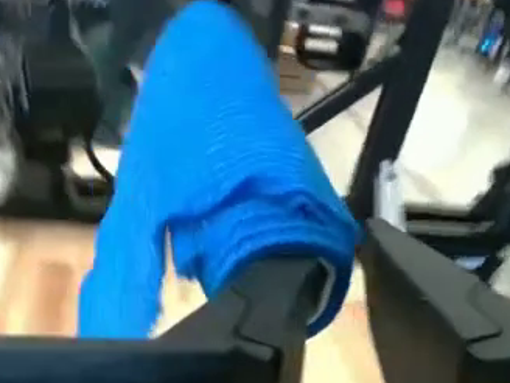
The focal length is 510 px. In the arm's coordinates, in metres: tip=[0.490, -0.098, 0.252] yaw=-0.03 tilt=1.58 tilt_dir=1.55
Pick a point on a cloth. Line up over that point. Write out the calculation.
Cloth: at (226, 175)
Spot straight below the gripper: (329, 243)
Error right in the image ≈ -0.025 m
Error up in the image ≈ 0.006 m
Image right, in the arm's axes = (cos(yaw), sin(yaw)) = (cos(-0.03), sin(-0.03)) = (1.000, -0.030)
Image up, in the arm's axes = (-sin(yaw), cos(yaw)) = (0.030, 1.000)
Move = error right · image right + error up · image up = -0.025 · (1.000, -0.030) + 0.006 · (0.030, 1.000) = (-0.025, 0.007) m
Goal = tip + move = (0.490, -0.098) + (-0.025, 0.007) = (0.465, -0.091) m
Length of the move = √((-0.025)² + 0.007²) = 0.026 m
Lined up to begin with (within 0.02 m)? 0.026 ≥ 0.02, so no
